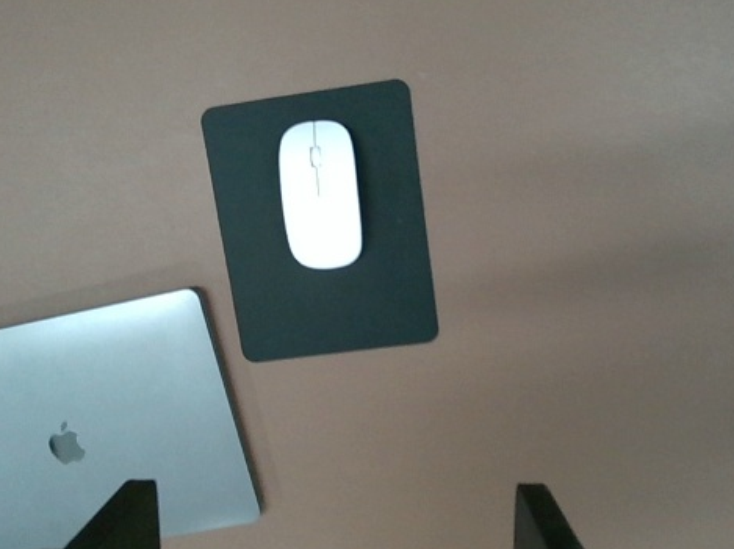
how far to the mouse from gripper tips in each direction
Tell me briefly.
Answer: About 32 millimeters left, 115 millimeters up and 306 millimeters forward.
